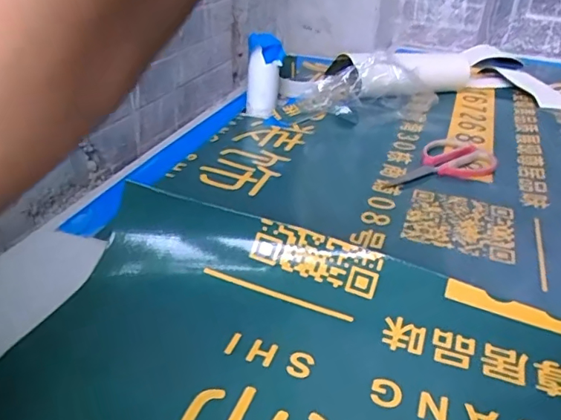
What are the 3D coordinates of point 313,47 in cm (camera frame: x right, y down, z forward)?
(7.0, -35.0, 108.5)

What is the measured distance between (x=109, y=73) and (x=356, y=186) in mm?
680

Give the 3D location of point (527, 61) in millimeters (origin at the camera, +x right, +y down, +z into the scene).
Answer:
(584, -353, 1199)

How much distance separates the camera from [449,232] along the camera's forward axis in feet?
1.79

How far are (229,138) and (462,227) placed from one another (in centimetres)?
34.5

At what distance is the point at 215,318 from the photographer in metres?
0.41

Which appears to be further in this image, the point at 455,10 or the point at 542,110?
the point at 455,10

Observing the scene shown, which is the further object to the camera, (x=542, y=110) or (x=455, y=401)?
(x=542, y=110)

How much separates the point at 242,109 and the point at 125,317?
0.50m

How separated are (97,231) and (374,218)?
295 mm

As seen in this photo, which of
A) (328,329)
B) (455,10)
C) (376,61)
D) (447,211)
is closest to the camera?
(328,329)

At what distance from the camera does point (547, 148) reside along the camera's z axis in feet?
2.40

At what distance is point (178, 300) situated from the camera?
42.0 centimetres

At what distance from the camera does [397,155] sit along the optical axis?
2.316 ft

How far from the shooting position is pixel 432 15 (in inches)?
47.88

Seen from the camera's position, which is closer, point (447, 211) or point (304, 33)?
point (447, 211)

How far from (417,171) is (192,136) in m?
0.32

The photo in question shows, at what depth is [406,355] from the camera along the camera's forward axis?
0.40 metres

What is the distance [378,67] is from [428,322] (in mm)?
436

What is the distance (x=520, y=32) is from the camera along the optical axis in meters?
1.21

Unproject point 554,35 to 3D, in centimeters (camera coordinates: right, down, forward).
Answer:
(64.0, -40.7, 118.3)

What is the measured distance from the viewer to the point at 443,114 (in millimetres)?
857

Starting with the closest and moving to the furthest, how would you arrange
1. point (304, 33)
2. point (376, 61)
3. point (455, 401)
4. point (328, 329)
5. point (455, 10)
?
point (455, 401) < point (328, 329) < point (376, 61) < point (304, 33) < point (455, 10)
